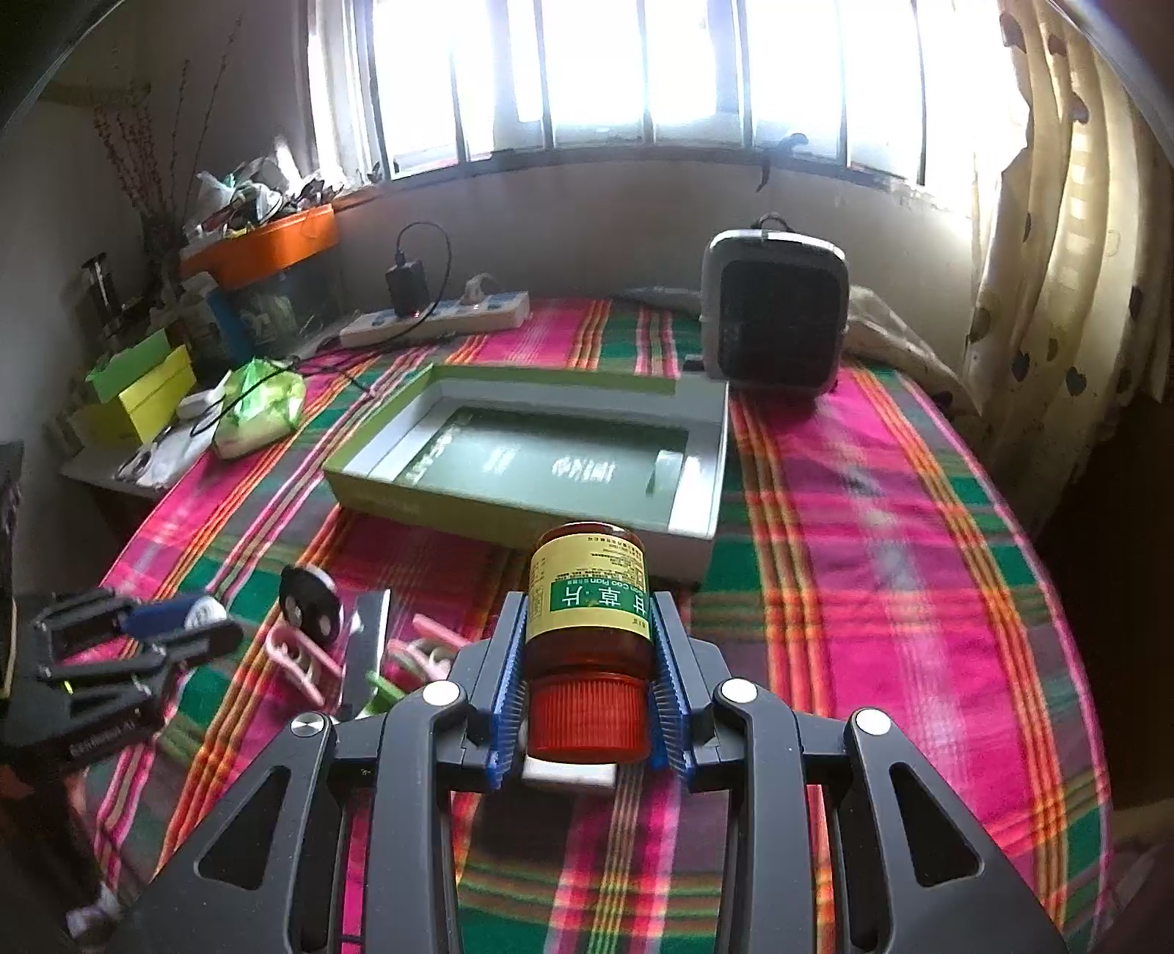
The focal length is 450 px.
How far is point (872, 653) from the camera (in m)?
0.173
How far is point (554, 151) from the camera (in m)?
0.500
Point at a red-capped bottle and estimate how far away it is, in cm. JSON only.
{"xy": [588, 637], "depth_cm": 9.2}
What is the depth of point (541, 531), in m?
0.228
